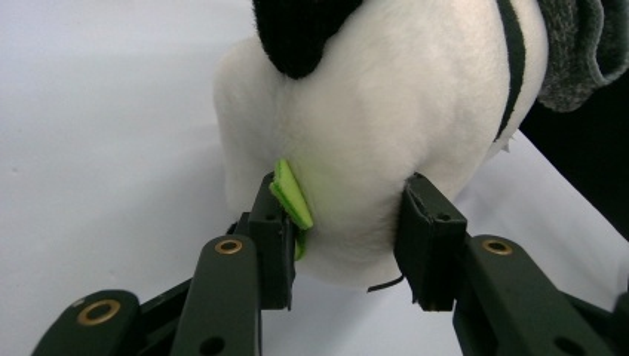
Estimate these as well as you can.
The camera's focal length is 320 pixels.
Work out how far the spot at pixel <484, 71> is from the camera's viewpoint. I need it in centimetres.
That's 10.8 centimetres.
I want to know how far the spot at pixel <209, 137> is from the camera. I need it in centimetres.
Around 19.3 centimetres.
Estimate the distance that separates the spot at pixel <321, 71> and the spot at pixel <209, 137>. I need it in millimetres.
The distance is about 127 millimetres.
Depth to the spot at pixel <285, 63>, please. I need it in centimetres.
8.0 centimetres.
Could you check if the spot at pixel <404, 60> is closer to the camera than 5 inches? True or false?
true
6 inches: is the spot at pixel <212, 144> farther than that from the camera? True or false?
true
